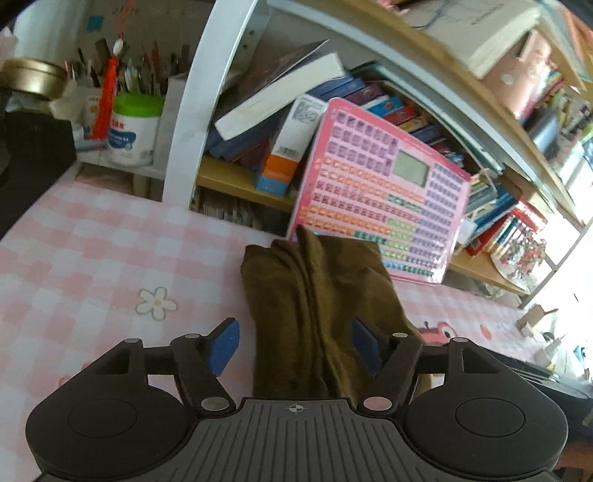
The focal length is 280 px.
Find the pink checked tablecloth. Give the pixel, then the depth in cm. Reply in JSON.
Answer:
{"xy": [93, 252], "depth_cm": 22.8}

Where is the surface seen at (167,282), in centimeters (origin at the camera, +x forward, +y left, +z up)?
(24.8, 12.6, -2.5)

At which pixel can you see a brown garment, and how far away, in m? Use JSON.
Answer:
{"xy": [319, 304], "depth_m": 0.219}

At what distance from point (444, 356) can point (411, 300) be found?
0.341 m

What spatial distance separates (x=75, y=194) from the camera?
0.267 metres

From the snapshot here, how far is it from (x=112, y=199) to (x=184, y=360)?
0.311 meters

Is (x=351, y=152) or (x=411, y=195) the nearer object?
(x=351, y=152)

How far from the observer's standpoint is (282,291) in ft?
0.719

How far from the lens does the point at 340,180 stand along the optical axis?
337 mm

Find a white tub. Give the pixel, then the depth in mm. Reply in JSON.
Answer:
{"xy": [133, 130], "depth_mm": 311}

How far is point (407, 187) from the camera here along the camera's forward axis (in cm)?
37.5

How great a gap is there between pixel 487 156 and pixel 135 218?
0.517 m

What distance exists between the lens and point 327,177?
1.086 feet

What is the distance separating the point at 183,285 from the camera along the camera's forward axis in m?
0.254

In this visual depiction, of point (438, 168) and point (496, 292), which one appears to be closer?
point (438, 168)

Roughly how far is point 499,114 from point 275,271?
399 millimetres

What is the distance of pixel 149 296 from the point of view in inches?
8.95

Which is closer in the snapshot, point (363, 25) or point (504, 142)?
point (363, 25)

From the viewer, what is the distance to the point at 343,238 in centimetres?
31.1

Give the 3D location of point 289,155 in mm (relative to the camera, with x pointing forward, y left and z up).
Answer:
(335, 10, 127)
